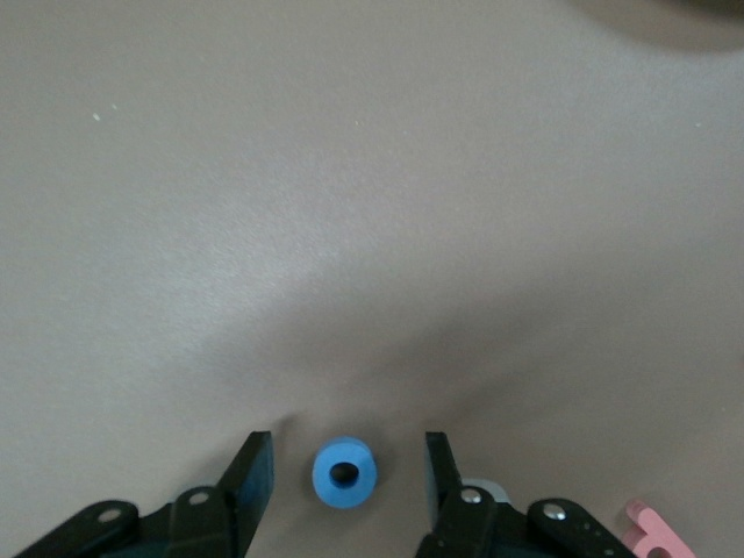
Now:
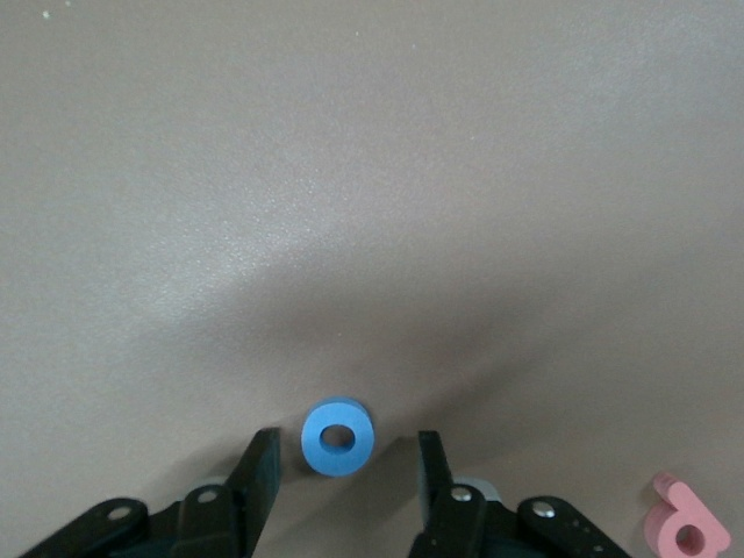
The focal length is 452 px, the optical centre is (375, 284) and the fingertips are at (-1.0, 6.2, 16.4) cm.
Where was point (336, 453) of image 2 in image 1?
[343, 488]
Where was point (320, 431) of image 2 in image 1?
[329, 468]
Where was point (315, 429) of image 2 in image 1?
[325, 466]
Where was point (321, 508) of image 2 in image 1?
[330, 539]
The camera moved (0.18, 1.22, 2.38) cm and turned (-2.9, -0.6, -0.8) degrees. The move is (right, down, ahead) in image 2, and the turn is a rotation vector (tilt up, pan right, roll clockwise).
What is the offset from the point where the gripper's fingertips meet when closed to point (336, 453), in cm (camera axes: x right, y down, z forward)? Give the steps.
In image 1: (343, 488)
Lens distortion: small
With the camera's turn undone = (343, 488) rotated by (2.9, 0.6, 0.8) degrees = (346, 461)
Parallax in x = 346 - 336 = 10 px
Pixels from centre = 346 - 375 = -29 px
Depth = (focal length · move right - pixels from centre · move ahead) / parallax = (452 · 0.18 - (-29) · 2.38) / 10 = (81.36 - (-69.02)) / 10 = 150.38 / 10 = 15.0 cm
Right of the camera = (x - centre x) · depth / focal length = (336 - 375) · 15.0 / 452 = -1.3 cm
Down from the camera = (y - centre y) · depth / focal length = (453 - 284) · 15.0 / 452 = 5.6 cm
From the fingertips = (right, down, depth) - fingertips = (-1.3, 5.6, 15.0) - (-1.0, 6.2, 16.4) = (-0.3, -0.6, -1.4) cm
Between the fingers? yes
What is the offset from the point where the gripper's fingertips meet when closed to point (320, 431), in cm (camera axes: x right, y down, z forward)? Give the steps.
In image 1: (329, 468)
Lens distortion: small
With the camera's turn undone = (329, 468) rotated by (2.9, 0.6, 0.8) degrees = (332, 441)
Parallax in x = 332 - 320 = 12 px
Pixels from centre = 332 - 375 = -43 px
Depth = (focal length · move right - pixels from centre · move ahead) / parallax = (452 · 0.18 - (-43) · 2.38) / 12 = (81.36 - (-102.34)) / 12 = 183.7 / 12 = 15.3 cm
Right of the camera = (x - centre x) · depth / focal length = (320 - 375) · 15.3 / 452 = -1.9 cm
Down from the camera = (y - centre y) · depth / focal length = (431 - 284) · 15.3 / 452 = 5.0 cm
From the fingertips = (right, down, depth) - fingertips = (-1.9, 5.0, 15.3) - (-1.0, 6.2, 16.4) = (-0.9, -1.2, -1.1) cm
Between the fingers? maybe
